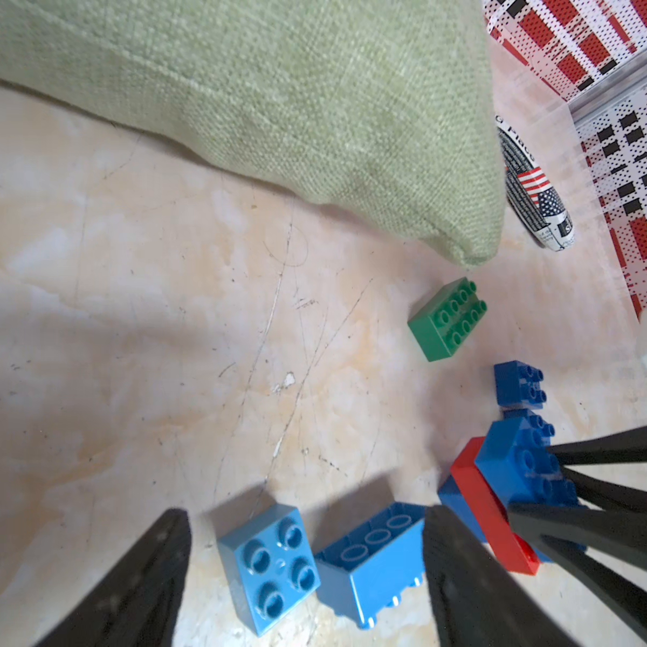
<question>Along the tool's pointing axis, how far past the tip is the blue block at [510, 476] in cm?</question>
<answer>6.2cm</answer>
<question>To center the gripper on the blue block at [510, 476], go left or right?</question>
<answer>right</answer>
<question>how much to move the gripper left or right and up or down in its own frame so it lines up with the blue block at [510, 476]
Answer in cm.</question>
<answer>right by 9.9cm / down by 5.4cm</answer>
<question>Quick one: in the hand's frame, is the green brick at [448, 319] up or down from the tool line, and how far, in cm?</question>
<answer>down by 2.2cm</answer>
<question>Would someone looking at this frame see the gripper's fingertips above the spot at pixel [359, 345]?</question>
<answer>no</answer>
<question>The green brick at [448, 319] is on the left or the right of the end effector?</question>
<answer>right</answer>
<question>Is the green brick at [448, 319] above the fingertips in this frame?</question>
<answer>yes</answer>
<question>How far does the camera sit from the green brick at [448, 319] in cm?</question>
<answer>24.5cm</answer>
